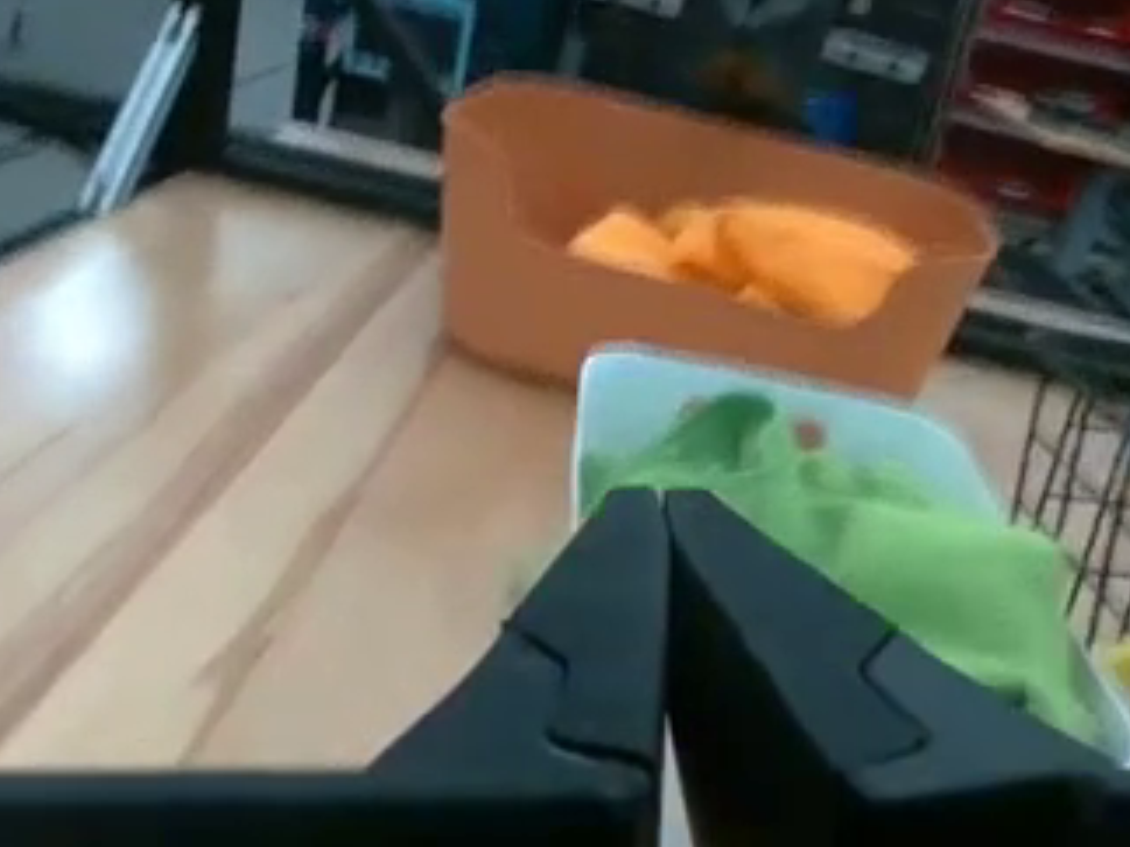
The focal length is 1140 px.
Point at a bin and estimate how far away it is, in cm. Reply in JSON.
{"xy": [568, 148], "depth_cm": 66.7}
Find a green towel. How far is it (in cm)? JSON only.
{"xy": [956, 575], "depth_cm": 29.0}
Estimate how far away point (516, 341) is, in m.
0.554
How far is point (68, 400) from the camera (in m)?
0.457
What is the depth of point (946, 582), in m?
0.289
